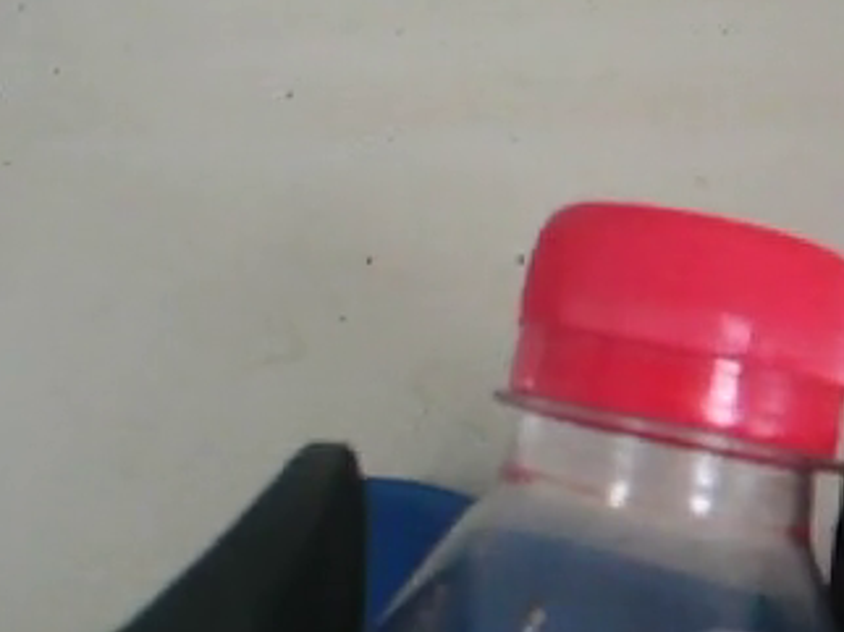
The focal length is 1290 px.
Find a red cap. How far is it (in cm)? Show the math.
Pixel: (685, 308)
Edge pixels: (670, 433), (713, 217)
Size in the image = sqrt((713 - 670)^2 + (433 - 217)^2) = 220 px
Real size ≈ 1.6 cm
Depth = focal length * real size / size in the image = 1290 * 1.6 / 220 = 9.4 cm
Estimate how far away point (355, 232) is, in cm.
24.2
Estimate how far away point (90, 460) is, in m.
0.28
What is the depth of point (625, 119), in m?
0.20
